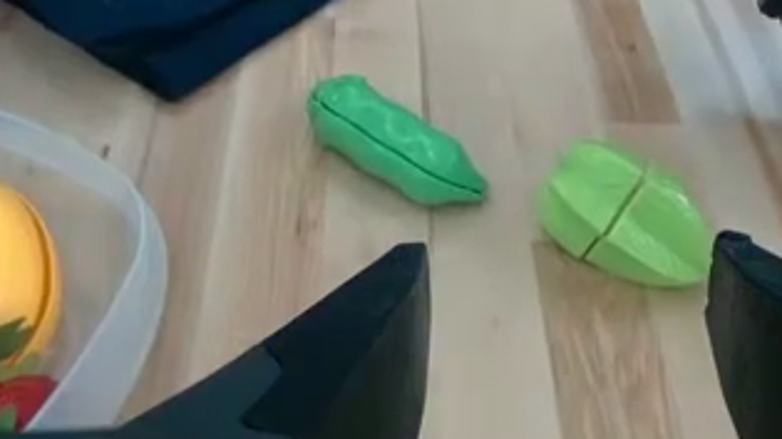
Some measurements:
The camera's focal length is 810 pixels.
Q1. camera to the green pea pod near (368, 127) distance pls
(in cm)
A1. About 34.5 cm.

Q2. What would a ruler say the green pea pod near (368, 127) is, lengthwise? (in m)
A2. Around 0.086 m, longest side.

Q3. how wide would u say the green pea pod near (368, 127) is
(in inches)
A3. Maybe 1.2 in.

